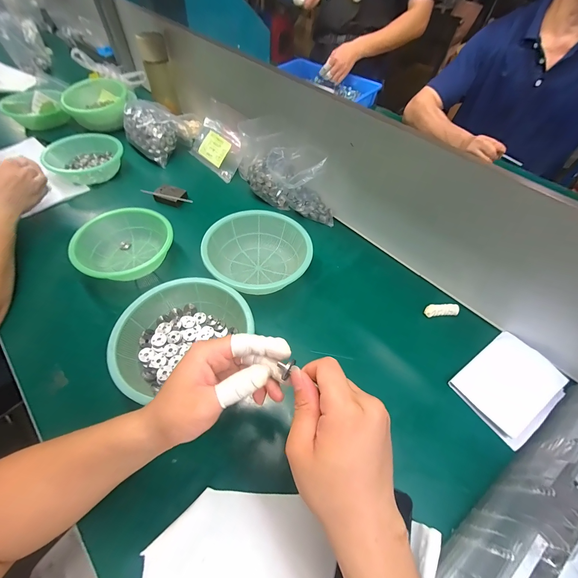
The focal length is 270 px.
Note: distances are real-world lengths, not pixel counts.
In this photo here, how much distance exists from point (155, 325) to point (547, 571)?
1.775 ft

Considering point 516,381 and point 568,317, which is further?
point 568,317

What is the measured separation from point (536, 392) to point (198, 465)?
48.5 cm

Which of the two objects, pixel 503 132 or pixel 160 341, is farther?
pixel 503 132

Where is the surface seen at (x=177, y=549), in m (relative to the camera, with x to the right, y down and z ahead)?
(-0.117, 0.274, 0.287)

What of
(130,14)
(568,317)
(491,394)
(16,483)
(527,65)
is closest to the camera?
(16,483)

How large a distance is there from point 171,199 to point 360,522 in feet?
2.060

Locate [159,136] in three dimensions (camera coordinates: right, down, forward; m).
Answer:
(-0.325, -0.383, 0.683)

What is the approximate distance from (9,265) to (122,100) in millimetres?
547

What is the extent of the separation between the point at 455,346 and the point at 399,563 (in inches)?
13.36

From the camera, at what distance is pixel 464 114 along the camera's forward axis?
2.915ft

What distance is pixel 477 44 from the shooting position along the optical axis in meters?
0.789

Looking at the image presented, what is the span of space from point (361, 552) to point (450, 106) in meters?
1.156

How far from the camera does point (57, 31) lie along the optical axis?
130.6 centimetres

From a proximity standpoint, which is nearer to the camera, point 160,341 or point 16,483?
point 16,483

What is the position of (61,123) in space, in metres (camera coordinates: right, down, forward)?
(-0.650, -0.472, 0.780)

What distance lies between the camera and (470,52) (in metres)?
0.807

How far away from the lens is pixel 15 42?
95.1cm

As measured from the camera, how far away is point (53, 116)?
0.765 meters

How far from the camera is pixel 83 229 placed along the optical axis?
496 millimetres

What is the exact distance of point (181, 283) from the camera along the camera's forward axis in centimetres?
42.1

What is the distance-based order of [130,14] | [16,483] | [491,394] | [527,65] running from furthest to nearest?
[130,14] > [527,65] > [491,394] > [16,483]

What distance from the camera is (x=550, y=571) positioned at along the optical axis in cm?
26.8
